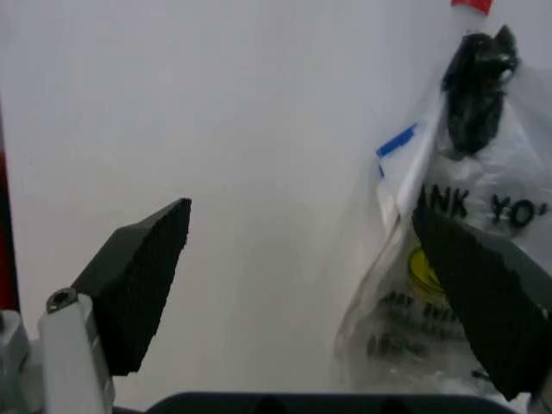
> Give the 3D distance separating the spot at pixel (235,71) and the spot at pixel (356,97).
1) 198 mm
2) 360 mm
1) 198 mm
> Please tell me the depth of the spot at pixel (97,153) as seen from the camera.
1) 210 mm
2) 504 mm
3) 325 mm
2) 504 mm
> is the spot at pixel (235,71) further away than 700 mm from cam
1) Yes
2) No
2) No
